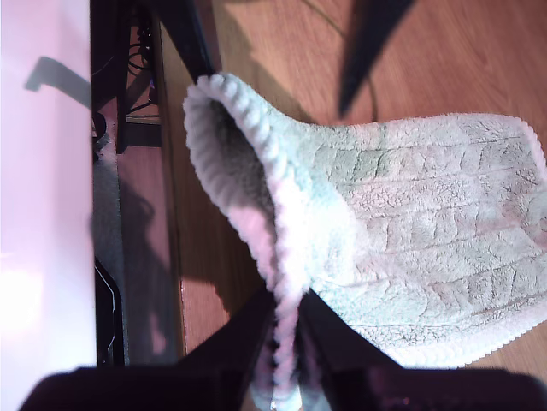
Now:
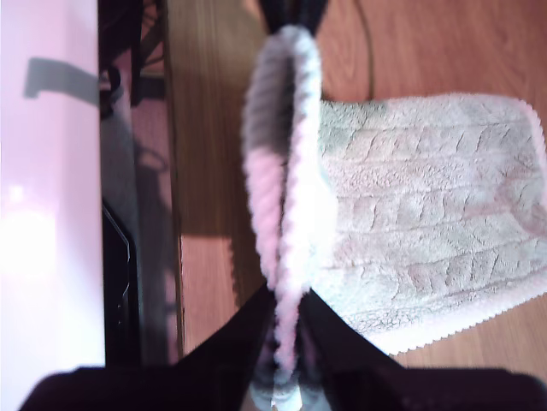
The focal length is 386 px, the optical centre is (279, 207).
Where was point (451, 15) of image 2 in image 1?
[432, 40]
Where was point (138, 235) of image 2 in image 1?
[123, 283]
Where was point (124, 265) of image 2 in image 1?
[109, 315]
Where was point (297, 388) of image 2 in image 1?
moved
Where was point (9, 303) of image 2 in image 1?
out of view
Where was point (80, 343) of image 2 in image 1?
hidden
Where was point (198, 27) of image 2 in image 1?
hidden
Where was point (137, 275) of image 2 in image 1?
[123, 326]
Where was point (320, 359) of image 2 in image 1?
on the gripper
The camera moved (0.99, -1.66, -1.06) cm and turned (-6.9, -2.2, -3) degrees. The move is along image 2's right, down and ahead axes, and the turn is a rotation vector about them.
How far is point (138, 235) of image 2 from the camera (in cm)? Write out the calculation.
In image 1: (123, 283)
Lens distortion: small
Corrected for the turn = (123, 283) rotated by (6.9, 2.2, 3) degrees = (140, 227)
Shift in y = 227 - 235 = -8 px, too small to triangulate
Depth by eye ≈ 85.7 cm
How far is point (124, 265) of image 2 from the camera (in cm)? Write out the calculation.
In image 1: (109, 315)
Lens distortion: small
Corrected for the turn = (109, 315) rotated by (6.9, 2.2, 3) degrees = (126, 257)
Shift in y = 257 - 265 = -8 px, too small to triangulate
Depth by eye ≈ 79.7 cm
